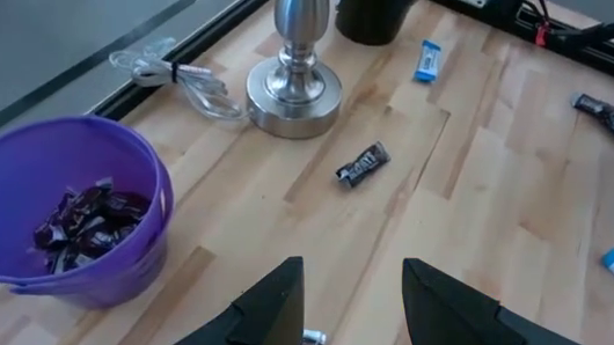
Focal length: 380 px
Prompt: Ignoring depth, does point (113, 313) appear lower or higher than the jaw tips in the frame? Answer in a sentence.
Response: In the frame, point (113, 313) appears lower than the jaw tips.

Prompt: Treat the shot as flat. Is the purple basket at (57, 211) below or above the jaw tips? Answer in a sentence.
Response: The purple basket at (57, 211) appears above the jaw tips in the shot.

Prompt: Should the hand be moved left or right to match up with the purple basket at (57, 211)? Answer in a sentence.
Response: The lateral correction needed for the purple basket at (57, 211) is to the left.

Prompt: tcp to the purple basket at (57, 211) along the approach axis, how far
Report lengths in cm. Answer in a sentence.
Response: The approach-axis offset between the TCP and the purple basket at (57, 211) is 22.8 cm.

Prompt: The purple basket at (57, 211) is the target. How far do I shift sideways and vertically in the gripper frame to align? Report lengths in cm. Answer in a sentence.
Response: Aligning the claw with the purple basket at (57, 211) in the gripper's own frame takes 25.7 cm to the left and 6.6 cm down.

